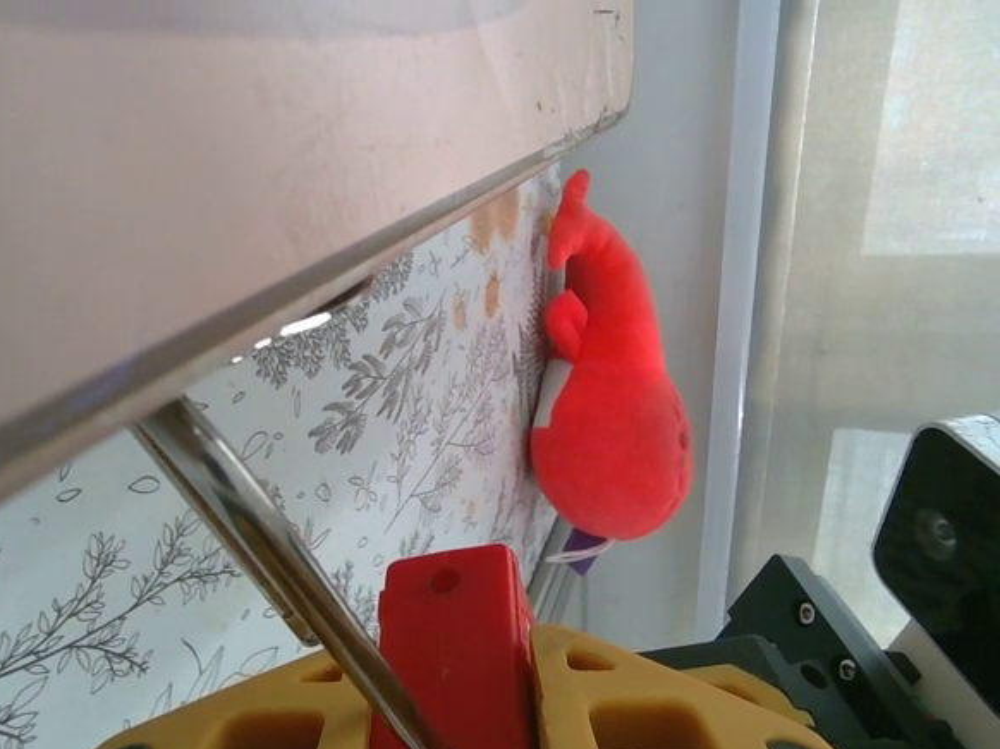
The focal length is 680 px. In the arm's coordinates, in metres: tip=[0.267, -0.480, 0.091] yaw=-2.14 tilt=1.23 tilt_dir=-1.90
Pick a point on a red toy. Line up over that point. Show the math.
Red toy: pixel (609, 406)
Going straight down, the gripper lands at: (50, 580)
Offset right in the image ~ 0.320 m
Offset up in the image ~ -0.030 m (measured parallel to the ground, though from here the point appears above the landing spot)
Image right, in the arm's axes = (cos(yaw), sin(yaw)) = (cos(-2.14), sin(-2.14)) = (-0.539, -0.842)
Image up, in the arm's axes = (-sin(yaw), cos(yaw)) = (0.842, -0.539)
Move = offset right * image right + offset up * image up = 0.320 * (-0.539, -0.842) + (-0.030) * (0.842, -0.539) = (-0.198, -0.253) m
New position = tip + move = (0.267, -0.480) + (-0.198, -0.253) = (0.069, -0.733) m
Distance to move = sqrt((-0.198)**2 + (-0.253)**2) = 0.321 m
Lined up already (within 0.02 m)? 0.321 >= 0.02, so no
